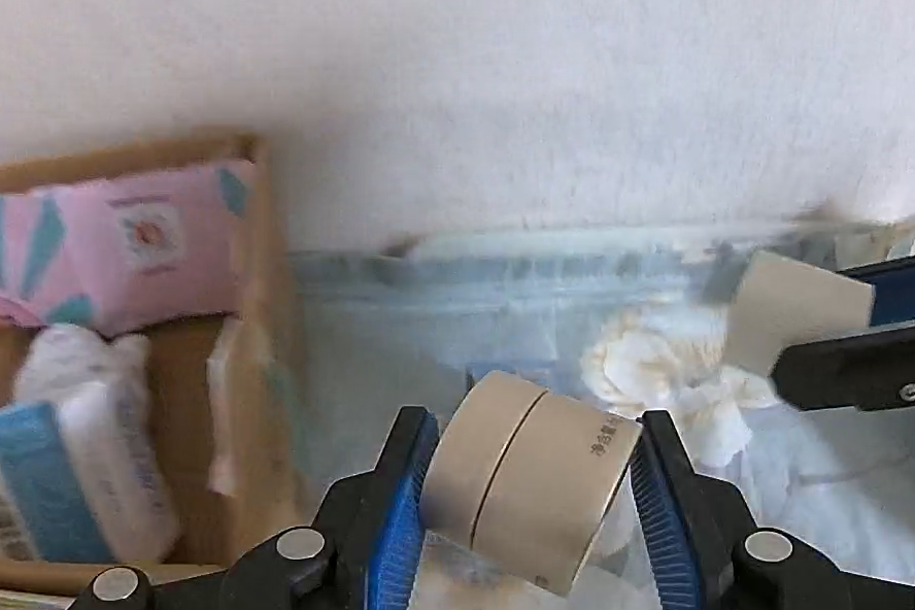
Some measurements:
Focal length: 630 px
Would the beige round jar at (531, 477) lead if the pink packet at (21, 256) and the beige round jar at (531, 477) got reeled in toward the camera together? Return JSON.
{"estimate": "yes"}
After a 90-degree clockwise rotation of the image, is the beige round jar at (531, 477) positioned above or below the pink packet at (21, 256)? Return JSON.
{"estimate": "below"}
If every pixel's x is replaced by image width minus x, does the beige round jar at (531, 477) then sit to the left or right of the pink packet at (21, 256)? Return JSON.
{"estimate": "left"}
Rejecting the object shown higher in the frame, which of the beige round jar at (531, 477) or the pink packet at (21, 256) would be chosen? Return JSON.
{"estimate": "the beige round jar"}
